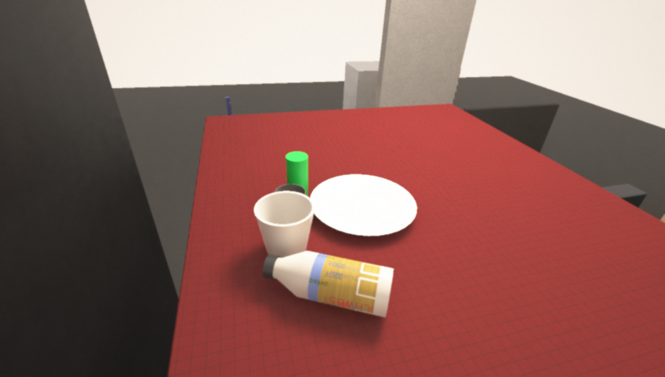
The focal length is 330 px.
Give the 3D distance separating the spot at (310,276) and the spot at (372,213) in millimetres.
~219 mm.
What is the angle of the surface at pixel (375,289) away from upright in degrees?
~48°.
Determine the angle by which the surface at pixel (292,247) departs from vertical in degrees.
~9°.
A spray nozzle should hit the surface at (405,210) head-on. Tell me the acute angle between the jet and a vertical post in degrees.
~21°.
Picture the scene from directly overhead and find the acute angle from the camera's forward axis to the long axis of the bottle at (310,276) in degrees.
~77°.
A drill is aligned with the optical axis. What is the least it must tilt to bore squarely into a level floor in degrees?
~58°.
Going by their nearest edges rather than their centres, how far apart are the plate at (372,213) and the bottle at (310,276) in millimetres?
~79 mm.
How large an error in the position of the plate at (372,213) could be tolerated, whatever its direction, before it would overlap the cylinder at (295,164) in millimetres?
~13 mm.
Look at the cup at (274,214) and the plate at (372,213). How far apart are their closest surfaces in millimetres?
~37 mm.
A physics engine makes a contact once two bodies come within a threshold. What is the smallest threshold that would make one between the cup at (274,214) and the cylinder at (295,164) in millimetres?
~87 mm.
